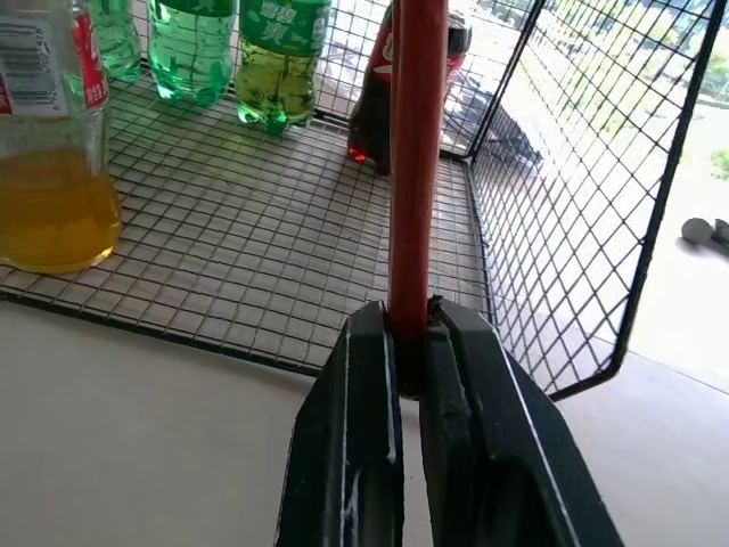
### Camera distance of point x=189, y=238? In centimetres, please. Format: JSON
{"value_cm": 24.6}

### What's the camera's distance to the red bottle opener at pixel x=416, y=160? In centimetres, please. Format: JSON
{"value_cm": 7.3}

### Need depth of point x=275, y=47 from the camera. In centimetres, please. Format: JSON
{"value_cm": 30.1}

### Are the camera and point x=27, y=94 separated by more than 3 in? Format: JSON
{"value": true}

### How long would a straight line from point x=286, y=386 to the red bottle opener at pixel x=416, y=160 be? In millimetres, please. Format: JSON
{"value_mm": 147}

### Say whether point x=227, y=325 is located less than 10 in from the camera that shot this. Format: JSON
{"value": true}

